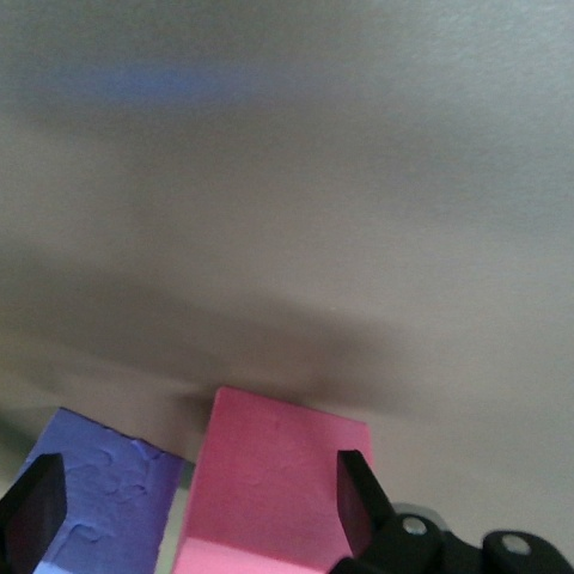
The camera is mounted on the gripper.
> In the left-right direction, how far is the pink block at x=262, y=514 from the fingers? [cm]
right: 1.9
